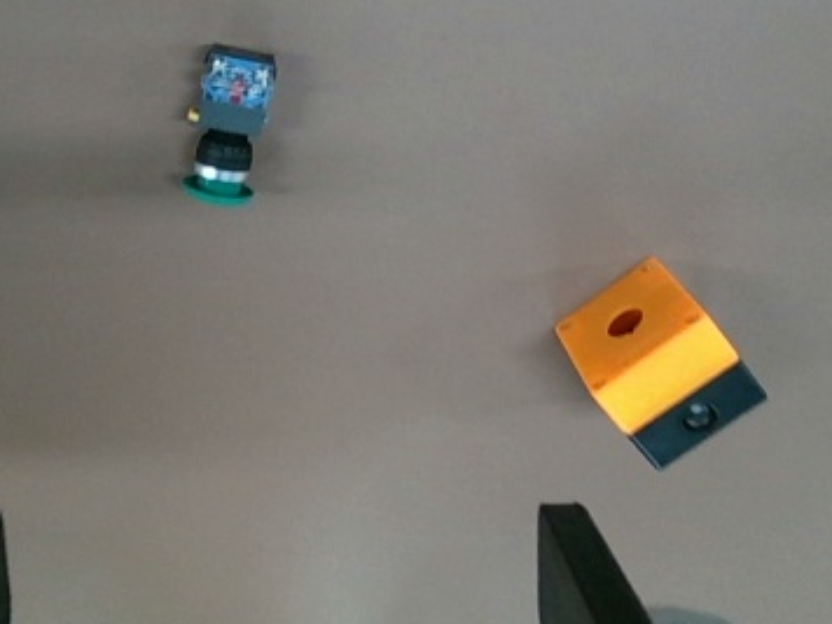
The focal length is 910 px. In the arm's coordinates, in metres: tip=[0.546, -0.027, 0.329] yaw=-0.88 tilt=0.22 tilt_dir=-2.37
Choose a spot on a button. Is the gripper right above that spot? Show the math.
Button: pixel (230, 118)
Going straight down, the gripper lands at: (292, 98)
Gap right in the image ≈ -0.031 m
Gap up in the image ≈ -0.003 m
Image right, in the arm's axes = (cos(yaw), sin(yaw)) = (cos(-0.88), sin(-0.88)) = (0.637, -0.771)
Image up, in the arm's axes = (-sin(yaw), cos(yaw)) = (0.771, 0.637)
Move = gap right · image right + gap up · image up = -0.031 · (0.637, -0.771) + (-0.003) · (0.771, 0.637) = (-0.022, 0.022) m
Target = tip + move = (0.546, -0.027) + (-0.022, 0.022) = (0.524, -0.005) m
Length of the move = √((-0.022)² + 0.022²) = 0.031 m
Lined up (within 0.02 m)? 0.031 ≥ 0.02, so no
